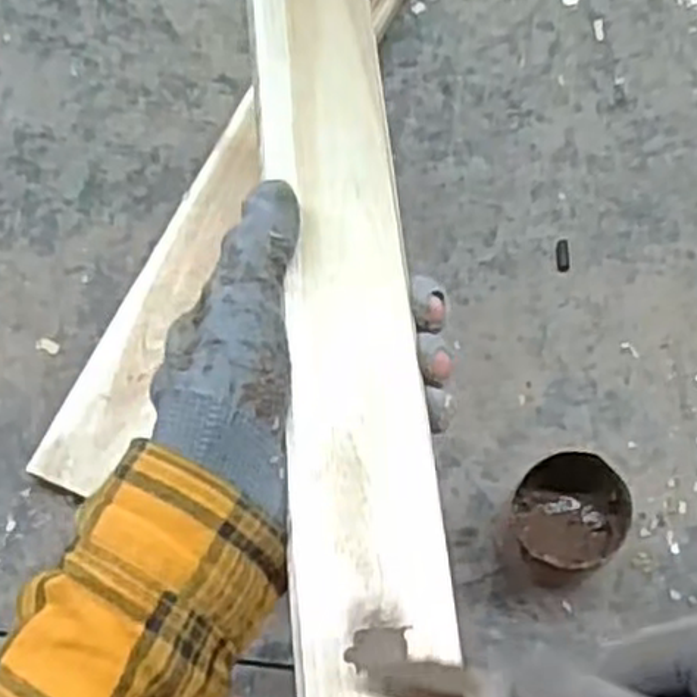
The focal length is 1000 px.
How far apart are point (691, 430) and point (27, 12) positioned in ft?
1.459

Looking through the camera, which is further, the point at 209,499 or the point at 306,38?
the point at 306,38

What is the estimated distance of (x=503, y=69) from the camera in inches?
23.47

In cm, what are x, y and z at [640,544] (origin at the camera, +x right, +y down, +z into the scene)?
(14.5, 9.8, 49.2)

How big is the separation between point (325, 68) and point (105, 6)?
26.5 centimetres

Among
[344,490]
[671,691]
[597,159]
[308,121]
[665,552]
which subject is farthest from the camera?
[597,159]

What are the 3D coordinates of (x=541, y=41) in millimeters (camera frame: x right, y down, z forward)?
(115, -182, 605)

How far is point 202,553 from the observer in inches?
11.57

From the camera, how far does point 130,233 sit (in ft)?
1.804

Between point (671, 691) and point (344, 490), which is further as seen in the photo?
point (344, 490)

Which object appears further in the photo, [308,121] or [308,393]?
[308,121]

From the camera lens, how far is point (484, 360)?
529 millimetres

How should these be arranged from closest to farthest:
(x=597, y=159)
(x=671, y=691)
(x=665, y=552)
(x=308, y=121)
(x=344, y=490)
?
(x=671, y=691), (x=344, y=490), (x=308, y=121), (x=665, y=552), (x=597, y=159)

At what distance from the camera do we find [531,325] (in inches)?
21.14

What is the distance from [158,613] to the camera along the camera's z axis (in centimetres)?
28.8

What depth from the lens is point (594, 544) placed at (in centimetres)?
45.9

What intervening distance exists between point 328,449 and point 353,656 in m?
0.066

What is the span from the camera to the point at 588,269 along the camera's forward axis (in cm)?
55.0

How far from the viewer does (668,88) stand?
59.3 centimetres

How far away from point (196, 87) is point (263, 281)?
0.296 m

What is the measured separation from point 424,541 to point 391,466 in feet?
0.088

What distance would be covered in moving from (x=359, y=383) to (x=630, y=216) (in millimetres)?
287

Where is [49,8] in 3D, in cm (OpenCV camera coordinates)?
(-17.5, -19.9, 59.9)
